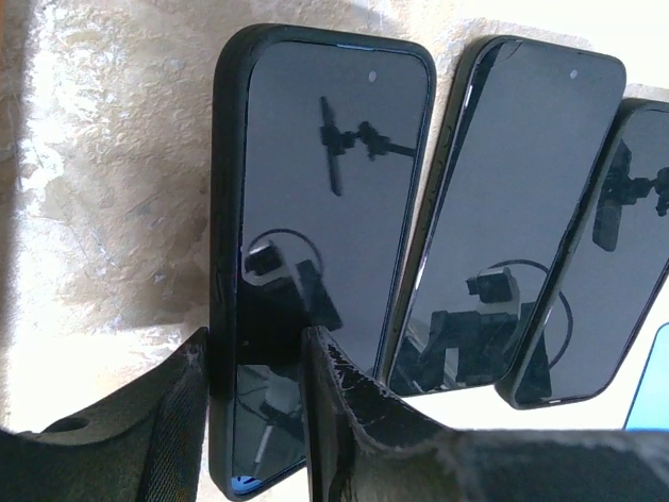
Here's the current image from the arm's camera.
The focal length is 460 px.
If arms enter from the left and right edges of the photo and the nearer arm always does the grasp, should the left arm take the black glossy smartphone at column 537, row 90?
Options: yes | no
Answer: no
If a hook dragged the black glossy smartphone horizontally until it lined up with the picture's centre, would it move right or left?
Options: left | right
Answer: left
